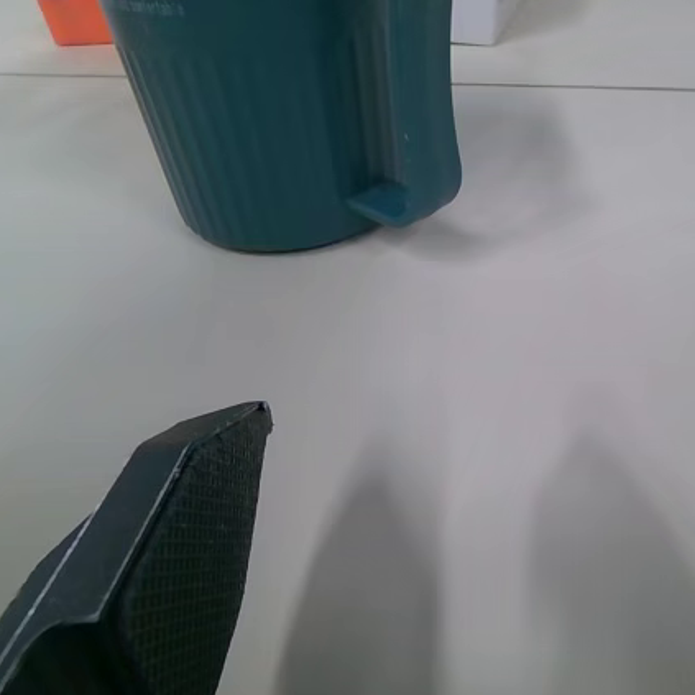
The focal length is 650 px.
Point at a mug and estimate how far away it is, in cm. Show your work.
Pixel: (299, 117)
Opposite edges: (147, 124), (454, 124)
Apparent size = 454 - 147 = 307 px
True size: about 8.5 cm
Distance from the camera = focal length * true size / apparent size = 650 * 8.5 / 307 = 18.0 cm
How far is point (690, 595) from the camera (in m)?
0.112
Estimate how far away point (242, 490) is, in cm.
8.8
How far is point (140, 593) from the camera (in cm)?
6.0
